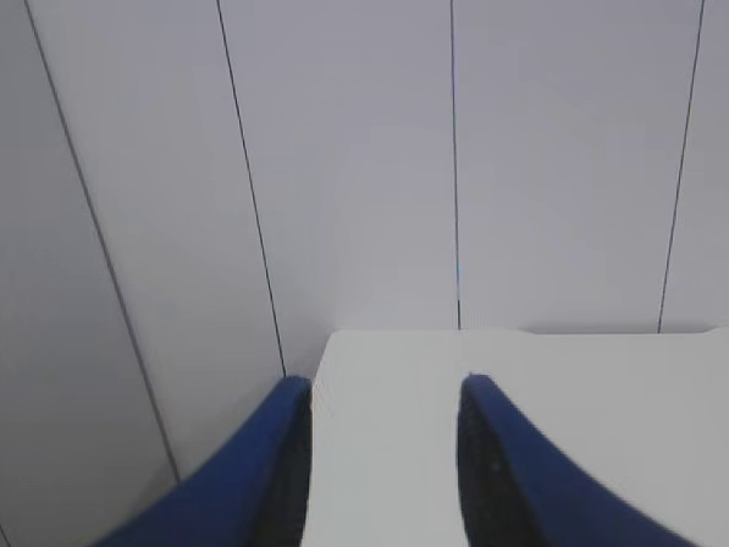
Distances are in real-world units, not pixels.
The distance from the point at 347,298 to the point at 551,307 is 0.43 m.
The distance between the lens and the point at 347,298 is 1.30 m.
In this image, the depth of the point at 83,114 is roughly 1.18 m.
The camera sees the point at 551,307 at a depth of 1.26 m.
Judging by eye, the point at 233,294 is 1.34 m from the camera.
